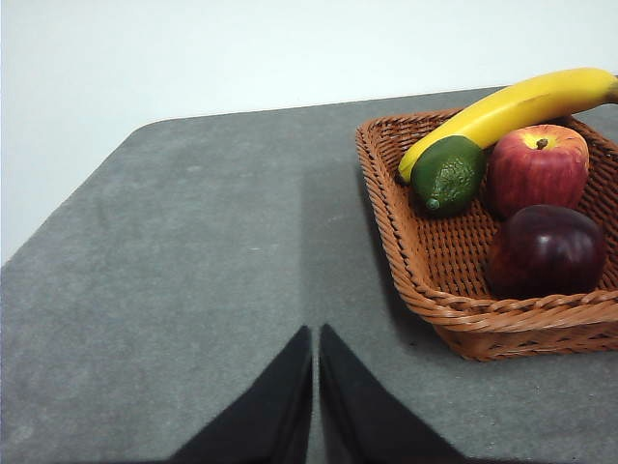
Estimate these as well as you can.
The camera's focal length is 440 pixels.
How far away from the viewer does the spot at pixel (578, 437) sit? It's about 8.4 inches away.
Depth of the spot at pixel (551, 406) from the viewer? 9.0 inches, roughly.
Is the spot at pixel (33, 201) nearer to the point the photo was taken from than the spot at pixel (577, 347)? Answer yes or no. no
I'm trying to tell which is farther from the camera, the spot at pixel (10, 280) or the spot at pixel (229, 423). The spot at pixel (10, 280) lies farther out.
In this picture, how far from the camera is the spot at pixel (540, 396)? That's 9.2 inches.
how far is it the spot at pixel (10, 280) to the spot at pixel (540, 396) About 15.8 inches.
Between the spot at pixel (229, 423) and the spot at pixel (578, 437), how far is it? Around 8.2 inches, point to point.
